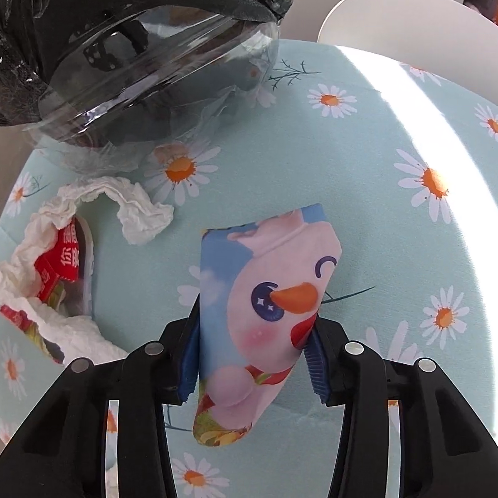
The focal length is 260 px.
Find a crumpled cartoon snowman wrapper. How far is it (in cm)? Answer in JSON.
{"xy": [267, 293], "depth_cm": 9.2}
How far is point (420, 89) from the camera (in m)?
0.169
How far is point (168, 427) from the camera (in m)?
0.121
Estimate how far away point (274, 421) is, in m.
0.115
